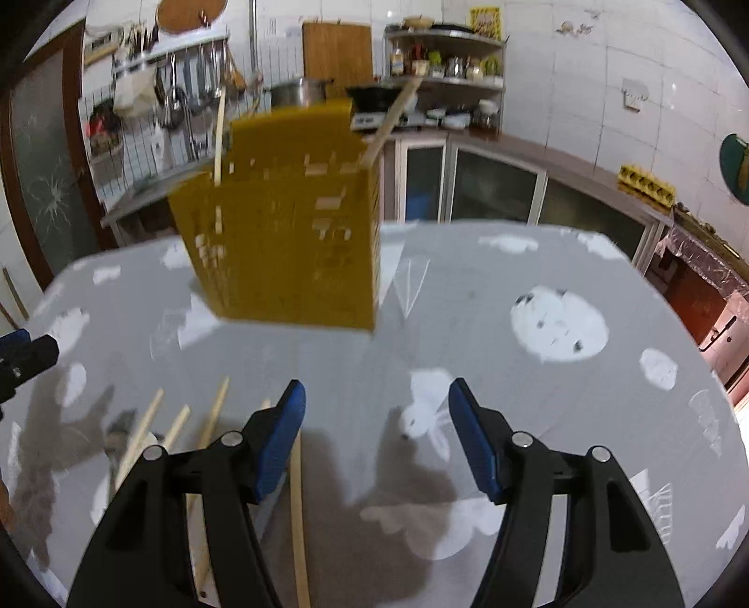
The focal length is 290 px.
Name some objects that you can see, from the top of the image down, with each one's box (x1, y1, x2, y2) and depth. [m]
metal ladle: [162, 54, 185, 131]; 0.797 m
glass jar: [466, 58, 484, 82]; 1.188 m
metal pot: [264, 77, 333, 108]; 0.899 m
yellow basket: [169, 100, 380, 331]; 0.176 m
gas stove: [351, 112, 438, 131]; 1.015 m
wooden chopstick: [186, 376, 229, 518]; 0.154 m
wooden chopstick: [162, 405, 191, 452]; 0.150 m

